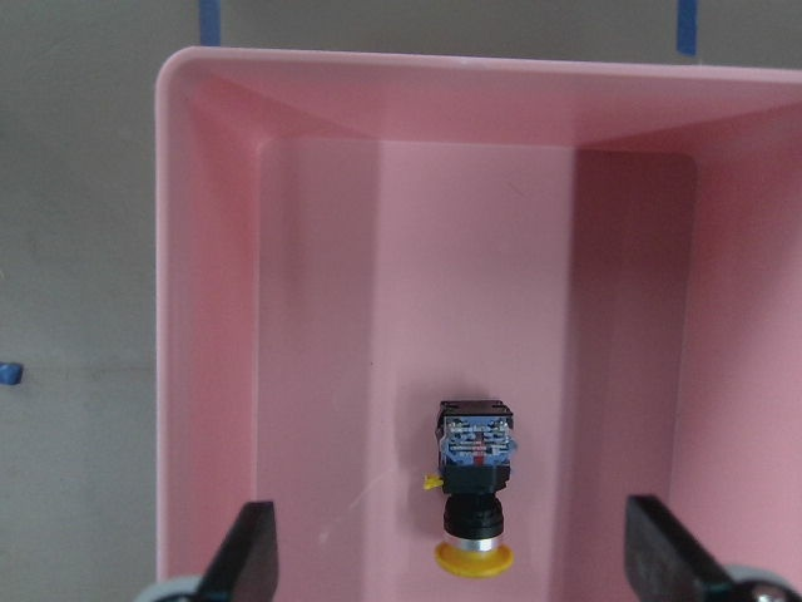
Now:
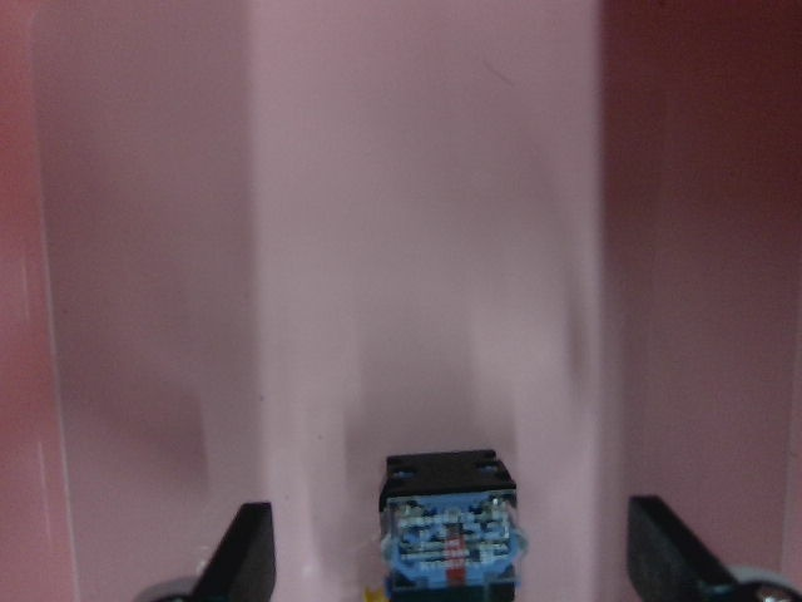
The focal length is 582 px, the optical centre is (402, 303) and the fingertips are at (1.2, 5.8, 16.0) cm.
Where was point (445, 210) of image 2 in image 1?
[480, 263]
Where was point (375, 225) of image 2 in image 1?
[440, 270]
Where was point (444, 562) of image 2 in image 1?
[472, 452]
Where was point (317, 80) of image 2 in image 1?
[415, 192]
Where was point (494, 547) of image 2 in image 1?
[499, 446]
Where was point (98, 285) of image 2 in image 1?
[286, 296]
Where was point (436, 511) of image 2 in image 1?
[469, 424]
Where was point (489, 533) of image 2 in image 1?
[497, 439]
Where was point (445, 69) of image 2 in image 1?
[486, 187]
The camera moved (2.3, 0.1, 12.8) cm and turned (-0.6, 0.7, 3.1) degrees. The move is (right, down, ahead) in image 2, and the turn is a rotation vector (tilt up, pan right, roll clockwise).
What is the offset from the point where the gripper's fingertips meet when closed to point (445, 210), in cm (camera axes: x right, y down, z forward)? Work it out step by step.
Same point in image 1: (480, 263)
Lens distortion: small
Corrected for the turn = (480, 263) rotated by (0.6, -0.7, -3.1) degrees = (470, 253)
Parallax in y = 253 - 210 = 43 px
Pixels from centre = 253 - 303 = -50 px
Depth = (focal length * move down - pixels from centre * move ahead) / parallax = (582 * 0.1 - (-50) * 12.8) / 43 = (58.2 - (-640)) / 43 = 698.2 / 43 = 16.2 cm
Right of the camera = (x - centre x) * depth / focal length = (445 - 402) * 16.2 / 582 = 1.2 cm
Down from the camera = (y - centre y) * depth / focal length = (210 - 303) * 16.2 / 582 = -2.6 cm
Offset = (right, down, depth) - fingertips = (1.2, -2.6, 16.2) - (1.2, 5.8, 16.0) = (0.0, -8.4, 0.2) cm
If I closed now, would that point be between the fingertips? no
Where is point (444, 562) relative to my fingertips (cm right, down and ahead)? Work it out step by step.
Same point in image 1: (472, 452)
Lens distortion: small
Corrected for the turn = (472, 452) rotated by (0.6, -0.7, -3.1) degrees = (472, 442)
Parallax in y = 442 - 562 = -120 px
Pixels from centre = 442 - 303 = 139 px
Depth = (focal length * move down - pixels from centre * move ahead) / parallax = (582 * 0.1 - 139 * 12.8) / (-120) = (58.2 - 1779.2) / (-120) = -1721 / (-120) = 14.3 cm
Right of the camera = (x - centre x) * depth / focal length = (444 - 402) * 14.3 / 582 = 1.0 cm
Down from the camera = (y - centre y) * depth / focal length = (562 - 303) * 14.3 / 582 = 6.4 cm
Offset = (right, down, depth) - fingertips = (1.0, 6.4, 14.3) - (1.2, 5.8, 16.0) = (-0.2, 0.6, -1.7) cm
If I closed now, would that point be between the fingertips? yes
